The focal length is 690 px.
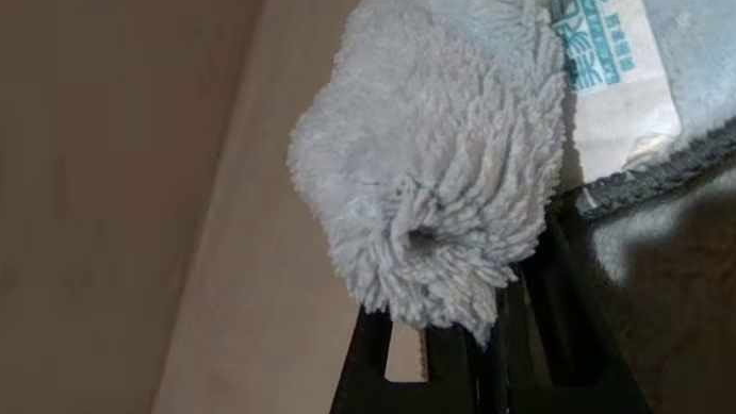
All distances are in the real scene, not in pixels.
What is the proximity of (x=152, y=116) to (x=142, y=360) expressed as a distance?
0.101 m

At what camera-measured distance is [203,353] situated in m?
0.282

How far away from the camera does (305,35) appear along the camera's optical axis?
27.2 centimetres

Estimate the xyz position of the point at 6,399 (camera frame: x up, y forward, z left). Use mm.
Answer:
(-71, 260, 132)

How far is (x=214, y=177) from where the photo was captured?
29.7 centimetres

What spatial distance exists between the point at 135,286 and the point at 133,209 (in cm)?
3.2

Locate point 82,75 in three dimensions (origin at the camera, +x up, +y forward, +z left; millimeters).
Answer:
(48, 259, 104)

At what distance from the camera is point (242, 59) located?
300mm

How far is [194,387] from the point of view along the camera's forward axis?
0.282 m

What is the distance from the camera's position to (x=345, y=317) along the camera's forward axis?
0.234 m

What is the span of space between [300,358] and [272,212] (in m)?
0.059

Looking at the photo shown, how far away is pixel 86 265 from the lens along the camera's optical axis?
0.889 ft

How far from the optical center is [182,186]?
0.293 meters

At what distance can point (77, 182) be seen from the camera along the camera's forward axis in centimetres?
26.4

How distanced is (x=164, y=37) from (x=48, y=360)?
13.2cm

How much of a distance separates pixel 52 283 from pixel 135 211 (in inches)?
1.60

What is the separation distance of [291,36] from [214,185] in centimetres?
7.0

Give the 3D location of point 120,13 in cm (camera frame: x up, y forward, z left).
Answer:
(7.3, 26.4, 9.2)
